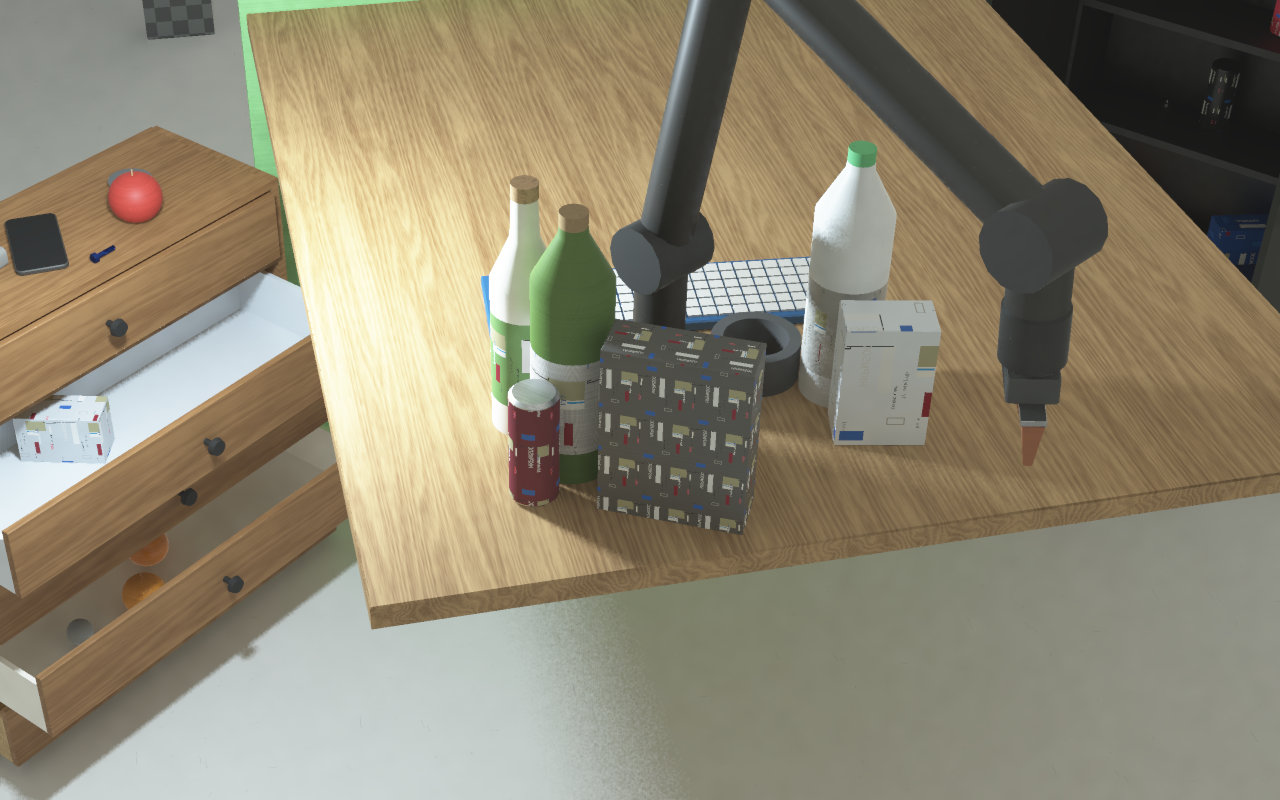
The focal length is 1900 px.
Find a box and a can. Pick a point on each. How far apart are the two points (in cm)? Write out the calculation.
Box: pixel (679, 425), depth ≈ 190.2 cm
Can: pixel (534, 442), depth ≈ 193.6 cm
Difference in the image plane ≈ 14.8 cm
Depth difference = 193.6 - 190.2 = 3.4 cm
Straight-line distance = √(difference in the image plane² + depth difference²) = √(14.8² + 3.4²) = 15.2 cm
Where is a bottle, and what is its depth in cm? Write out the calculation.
Location: (572, 335)
Edges: (530, 343), (603, 343)
Apparent span = 603 - 530 = 73 px
True span ≈ 7.6 cm
Depth = focal length × true span / apparent span = 1900 × 7.6 / 73 = 197.8 cm
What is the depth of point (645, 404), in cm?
189.7
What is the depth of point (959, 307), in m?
2.325
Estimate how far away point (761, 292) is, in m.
2.308
